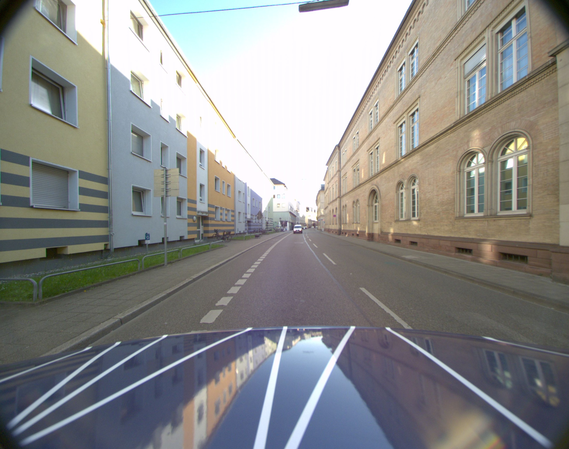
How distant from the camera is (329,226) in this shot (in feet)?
132

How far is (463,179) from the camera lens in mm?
8534

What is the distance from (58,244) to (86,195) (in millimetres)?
1840

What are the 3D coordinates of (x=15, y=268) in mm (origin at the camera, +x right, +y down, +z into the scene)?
(-7102, 1084, 5249)

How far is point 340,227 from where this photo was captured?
31.0 meters

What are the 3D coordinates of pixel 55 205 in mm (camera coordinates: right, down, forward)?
(-7244, -674, 6299)

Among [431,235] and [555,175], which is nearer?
[555,175]

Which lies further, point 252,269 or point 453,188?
point 453,188

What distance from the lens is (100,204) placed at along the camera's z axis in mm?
7515

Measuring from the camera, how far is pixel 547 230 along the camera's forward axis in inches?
220

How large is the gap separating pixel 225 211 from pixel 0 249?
16.3 metres

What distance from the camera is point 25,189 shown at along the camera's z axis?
5.30m

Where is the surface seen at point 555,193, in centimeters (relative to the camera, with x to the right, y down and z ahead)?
(731, -90, 541)

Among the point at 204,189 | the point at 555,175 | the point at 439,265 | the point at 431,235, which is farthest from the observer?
the point at 204,189

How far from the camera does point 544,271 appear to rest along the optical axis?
220 inches

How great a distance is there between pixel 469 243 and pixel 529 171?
10.1 ft

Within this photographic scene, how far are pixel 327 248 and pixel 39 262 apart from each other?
13.1 m

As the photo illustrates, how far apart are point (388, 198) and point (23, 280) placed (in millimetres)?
18253

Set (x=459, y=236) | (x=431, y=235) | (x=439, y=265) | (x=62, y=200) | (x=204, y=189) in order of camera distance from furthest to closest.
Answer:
(x=204, y=189) > (x=431, y=235) > (x=459, y=236) > (x=439, y=265) > (x=62, y=200)

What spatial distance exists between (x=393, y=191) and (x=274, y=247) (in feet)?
31.3

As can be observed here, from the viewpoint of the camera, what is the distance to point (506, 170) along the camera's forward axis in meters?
7.17

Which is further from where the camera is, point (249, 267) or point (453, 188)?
point (453, 188)

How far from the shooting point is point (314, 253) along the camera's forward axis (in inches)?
447
